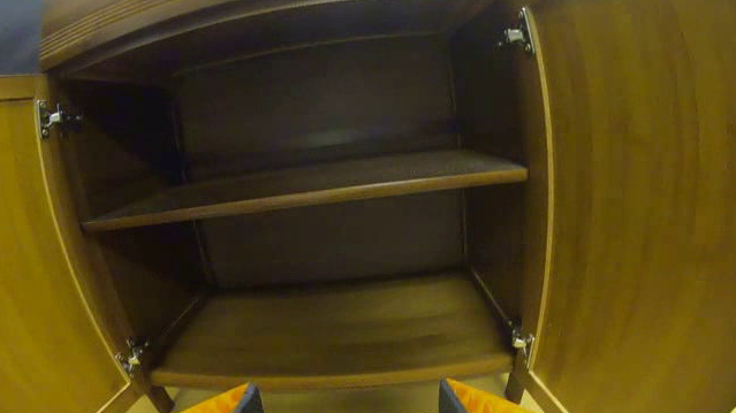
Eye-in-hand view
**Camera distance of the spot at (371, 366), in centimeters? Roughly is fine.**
45 cm

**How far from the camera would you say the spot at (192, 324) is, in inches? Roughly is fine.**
23 in

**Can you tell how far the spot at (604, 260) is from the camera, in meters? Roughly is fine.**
0.25 m

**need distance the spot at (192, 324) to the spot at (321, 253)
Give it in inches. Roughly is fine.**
12 in

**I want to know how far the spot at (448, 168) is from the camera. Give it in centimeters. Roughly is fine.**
40 cm

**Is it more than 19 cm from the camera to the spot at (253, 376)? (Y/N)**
Y

